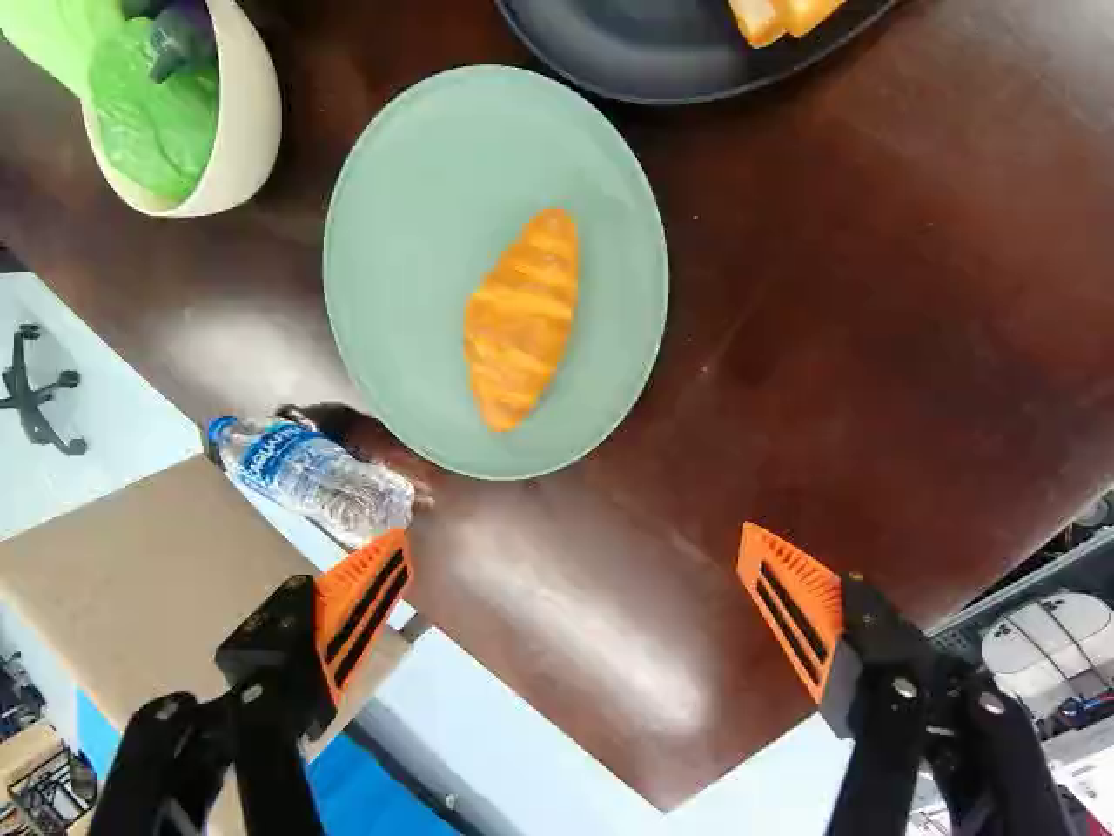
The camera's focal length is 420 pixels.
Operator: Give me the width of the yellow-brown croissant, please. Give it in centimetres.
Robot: Approx. 6.6 centimeters
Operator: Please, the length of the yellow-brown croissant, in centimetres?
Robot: Approx. 13.8 centimeters
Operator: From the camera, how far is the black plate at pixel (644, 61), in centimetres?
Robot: Approx. 22.0 centimeters
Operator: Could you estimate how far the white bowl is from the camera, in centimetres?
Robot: Approx. 27.1 centimeters
